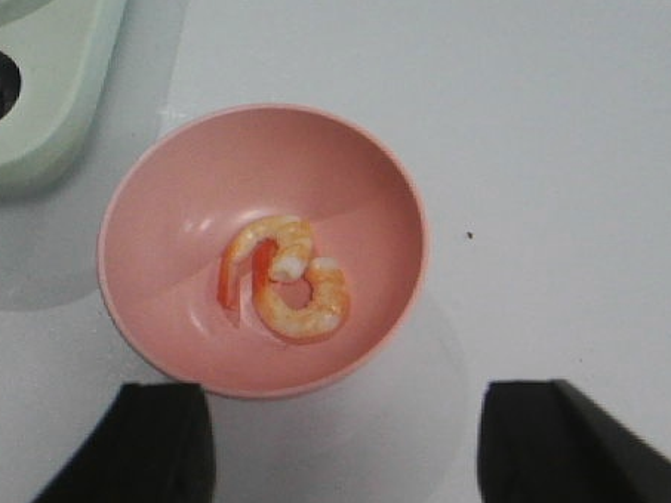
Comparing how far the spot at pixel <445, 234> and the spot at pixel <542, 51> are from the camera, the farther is the spot at pixel <542, 51>.
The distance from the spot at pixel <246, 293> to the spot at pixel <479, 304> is 0.11m.
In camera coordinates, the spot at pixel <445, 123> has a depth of 0.40m.
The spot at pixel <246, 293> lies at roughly 0.34m from the camera.
